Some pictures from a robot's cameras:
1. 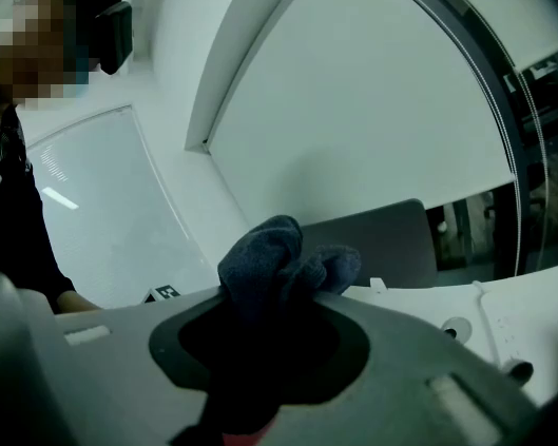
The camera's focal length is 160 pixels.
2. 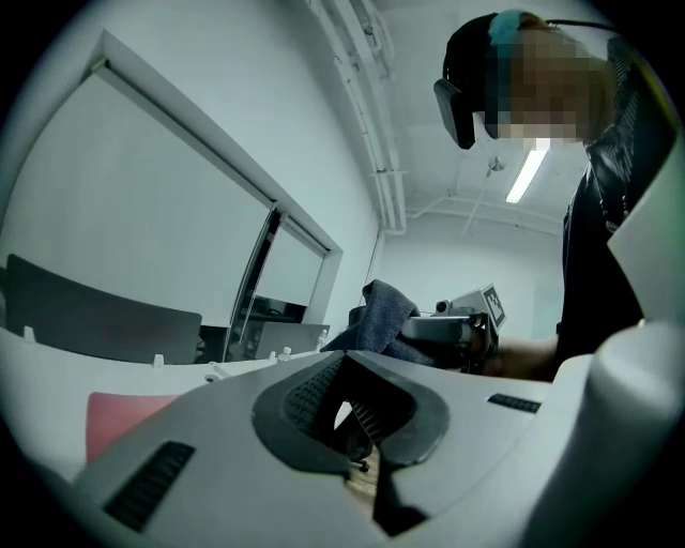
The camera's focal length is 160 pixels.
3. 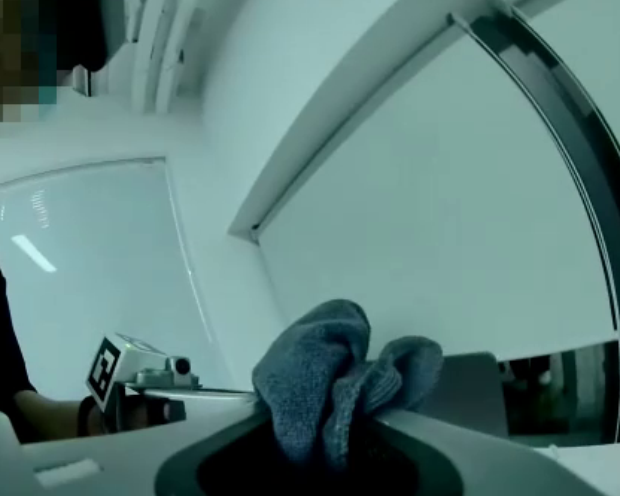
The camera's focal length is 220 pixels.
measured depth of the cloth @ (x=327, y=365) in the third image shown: 0.087 m.
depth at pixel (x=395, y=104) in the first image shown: 0.306 m.
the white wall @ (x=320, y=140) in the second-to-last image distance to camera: 1.088 m.
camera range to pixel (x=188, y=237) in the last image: 1.167 m.
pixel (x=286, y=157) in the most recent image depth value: 0.863 m.
